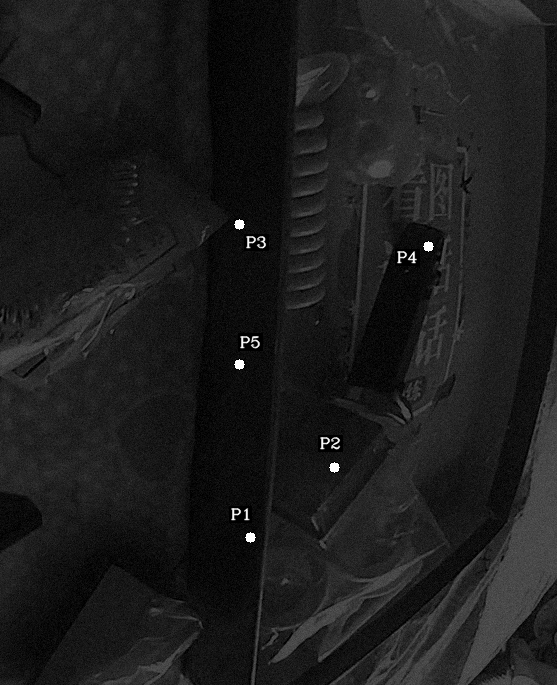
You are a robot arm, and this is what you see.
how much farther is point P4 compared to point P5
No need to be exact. 45 mm farther.
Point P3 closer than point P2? yes
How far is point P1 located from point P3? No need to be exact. I get 85 mm.
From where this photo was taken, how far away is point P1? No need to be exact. Roughly 155 mm from the viewpoint.
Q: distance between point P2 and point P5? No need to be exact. It comes to 60 mm.
